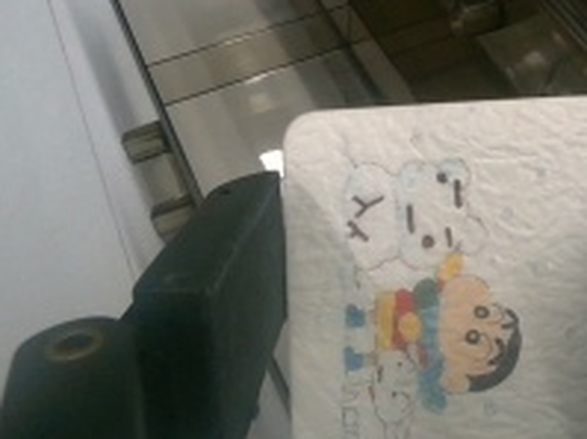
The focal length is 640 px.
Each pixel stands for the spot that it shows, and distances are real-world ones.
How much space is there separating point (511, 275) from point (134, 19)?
0.224 m

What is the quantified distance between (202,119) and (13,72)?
0.077 meters

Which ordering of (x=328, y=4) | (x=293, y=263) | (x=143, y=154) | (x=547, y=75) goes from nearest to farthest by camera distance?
(x=293, y=263), (x=547, y=75), (x=143, y=154), (x=328, y=4)

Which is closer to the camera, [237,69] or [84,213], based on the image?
[84,213]

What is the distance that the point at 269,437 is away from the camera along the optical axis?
18.4cm

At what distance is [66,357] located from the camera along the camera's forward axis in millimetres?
70

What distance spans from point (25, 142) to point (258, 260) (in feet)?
0.608

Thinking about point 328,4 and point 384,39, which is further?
point 328,4

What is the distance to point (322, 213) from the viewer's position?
8.8 cm

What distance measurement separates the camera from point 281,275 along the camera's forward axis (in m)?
0.092

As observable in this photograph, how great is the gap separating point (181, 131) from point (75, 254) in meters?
0.055

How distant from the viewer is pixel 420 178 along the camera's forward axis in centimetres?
8.5

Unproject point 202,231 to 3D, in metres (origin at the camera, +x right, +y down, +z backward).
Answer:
(-0.011, 0.001, -0.083)

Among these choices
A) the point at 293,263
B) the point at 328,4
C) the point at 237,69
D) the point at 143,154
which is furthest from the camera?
the point at 237,69

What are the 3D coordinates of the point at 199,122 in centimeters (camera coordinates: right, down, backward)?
(-3.3, -3.5, -23.9)

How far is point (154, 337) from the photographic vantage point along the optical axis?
0.071 meters

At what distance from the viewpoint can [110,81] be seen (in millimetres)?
253

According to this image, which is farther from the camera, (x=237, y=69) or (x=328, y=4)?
(x=237, y=69)

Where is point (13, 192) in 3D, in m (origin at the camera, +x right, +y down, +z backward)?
(-0.092, -0.009, -0.233)

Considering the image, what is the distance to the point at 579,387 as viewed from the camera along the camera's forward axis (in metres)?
0.081

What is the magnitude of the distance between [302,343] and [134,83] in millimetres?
186

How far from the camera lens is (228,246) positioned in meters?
0.078

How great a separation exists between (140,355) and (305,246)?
27 mm
